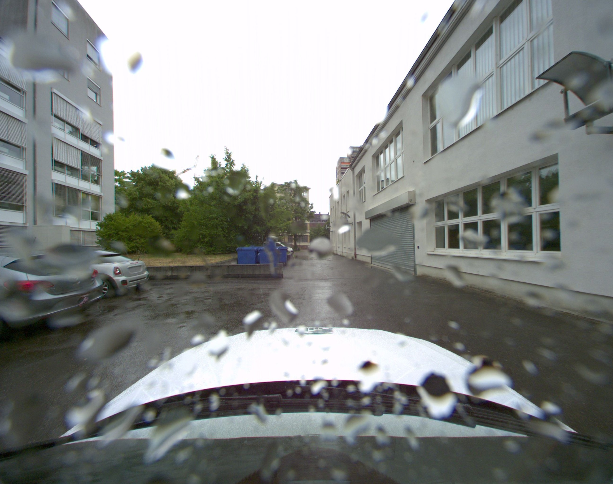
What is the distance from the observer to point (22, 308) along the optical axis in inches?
147

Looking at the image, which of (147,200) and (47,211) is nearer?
(47,211)

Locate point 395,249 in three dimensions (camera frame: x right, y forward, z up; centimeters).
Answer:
(447, 1219, -44)

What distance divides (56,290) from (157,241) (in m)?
16.2

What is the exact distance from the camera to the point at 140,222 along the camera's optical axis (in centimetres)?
1727

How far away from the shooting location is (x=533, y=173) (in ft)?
17.6

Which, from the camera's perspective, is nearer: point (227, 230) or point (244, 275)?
point (244, 275)

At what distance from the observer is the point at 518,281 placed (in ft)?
17.9

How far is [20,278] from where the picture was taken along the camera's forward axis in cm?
382

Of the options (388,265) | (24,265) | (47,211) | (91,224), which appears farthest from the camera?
(91,224)

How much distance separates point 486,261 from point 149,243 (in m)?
20.7

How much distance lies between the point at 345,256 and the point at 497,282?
19.4 m

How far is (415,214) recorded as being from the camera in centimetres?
1014

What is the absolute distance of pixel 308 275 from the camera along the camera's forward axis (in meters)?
10.5

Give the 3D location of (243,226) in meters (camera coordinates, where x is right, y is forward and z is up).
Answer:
(-5.19, 17.66, 1.11)

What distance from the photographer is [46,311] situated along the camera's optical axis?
4061mm

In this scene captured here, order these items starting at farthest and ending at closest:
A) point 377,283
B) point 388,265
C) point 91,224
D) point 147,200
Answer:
point 147,200 > point 91,224 > point 388,265 > point 377,283

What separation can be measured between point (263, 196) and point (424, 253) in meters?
12.1

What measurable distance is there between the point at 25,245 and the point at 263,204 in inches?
568

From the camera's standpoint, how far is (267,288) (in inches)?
305

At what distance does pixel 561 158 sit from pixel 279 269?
833 cm

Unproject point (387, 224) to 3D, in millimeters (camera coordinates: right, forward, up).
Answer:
(4491, 13507, 922)

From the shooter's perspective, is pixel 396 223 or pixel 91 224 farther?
pixel 91 224
